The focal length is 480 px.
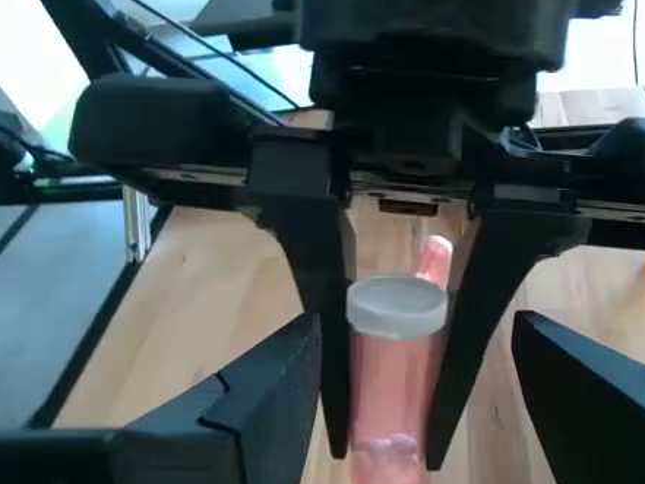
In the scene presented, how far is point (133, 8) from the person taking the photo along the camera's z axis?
501 mm

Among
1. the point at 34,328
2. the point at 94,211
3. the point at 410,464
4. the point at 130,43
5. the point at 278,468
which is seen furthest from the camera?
the point at 94,211

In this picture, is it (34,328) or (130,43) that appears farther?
(34,328)

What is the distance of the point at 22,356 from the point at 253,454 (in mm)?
1873

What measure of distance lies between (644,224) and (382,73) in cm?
8.9

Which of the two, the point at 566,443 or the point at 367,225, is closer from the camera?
the point at 566,443

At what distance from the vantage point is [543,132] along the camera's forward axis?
53.4 cm

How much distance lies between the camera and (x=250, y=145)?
0.437 feet

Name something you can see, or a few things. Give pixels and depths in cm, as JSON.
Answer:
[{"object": "pink medicine bottle", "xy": [392, 388], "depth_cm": 13.6}]

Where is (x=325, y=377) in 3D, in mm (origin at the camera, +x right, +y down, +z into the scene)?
(1, 42, 147)

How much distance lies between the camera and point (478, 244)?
0.125m

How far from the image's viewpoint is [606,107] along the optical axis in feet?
1.814

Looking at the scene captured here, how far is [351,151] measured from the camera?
132mm

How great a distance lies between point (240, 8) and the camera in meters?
0.874

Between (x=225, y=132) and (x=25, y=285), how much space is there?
206.3 cm

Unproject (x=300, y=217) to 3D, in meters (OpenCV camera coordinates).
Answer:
(-0.005, -0.007, 0.133)

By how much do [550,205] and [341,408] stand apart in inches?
3.50

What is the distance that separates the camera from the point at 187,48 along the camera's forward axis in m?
0.528
